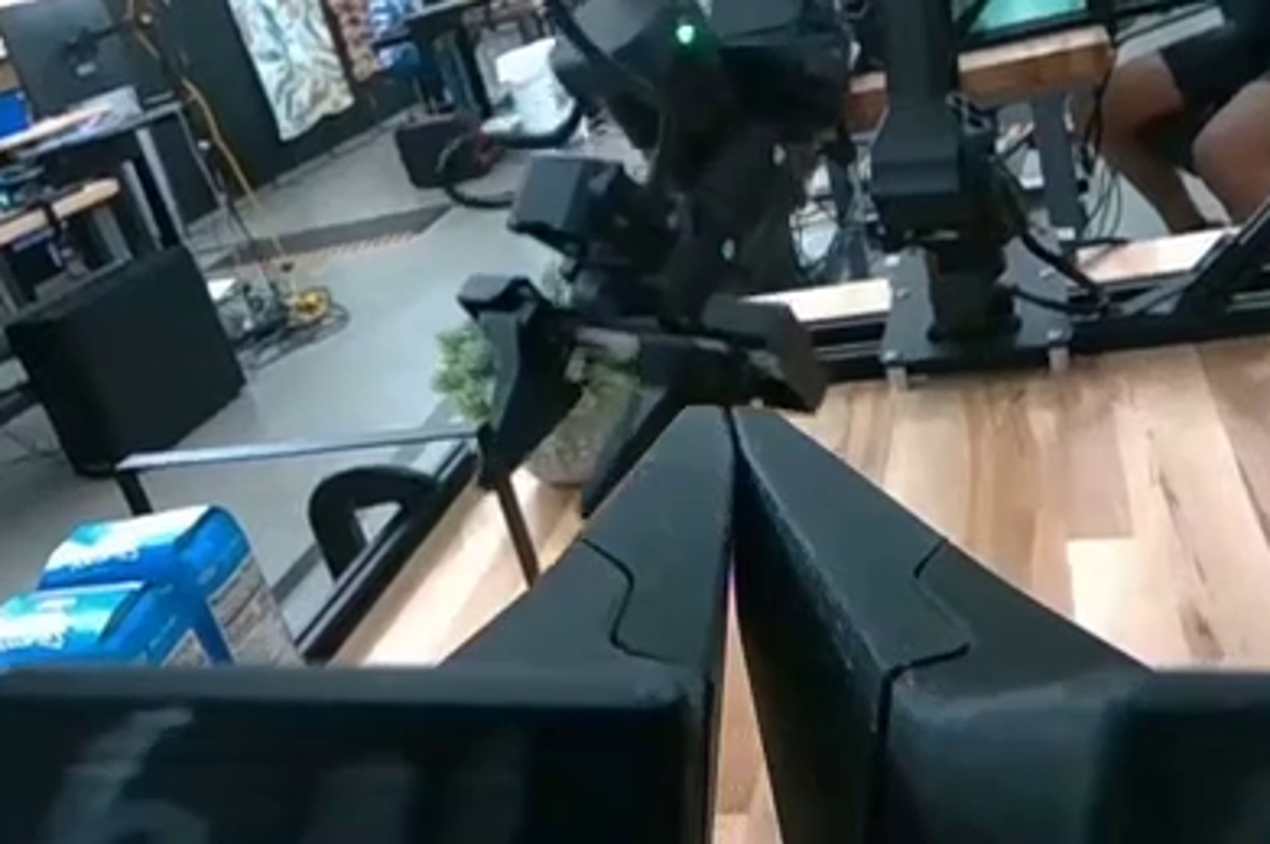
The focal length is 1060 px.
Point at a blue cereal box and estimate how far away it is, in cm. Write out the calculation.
Location: (183, 546)
Edge pixels: (80, 527), (278, 610)
Size in the image = √((278 - 80)² + (610 - 527)²) = 215 px
Physical size ≈ 9.1 cm
Depth = focal length · physical size / size in the image = 1060 · 9.1 / 215 = 44.9 cm
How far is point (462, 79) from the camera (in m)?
5.741
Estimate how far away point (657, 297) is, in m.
0.453
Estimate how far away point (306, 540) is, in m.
2.688
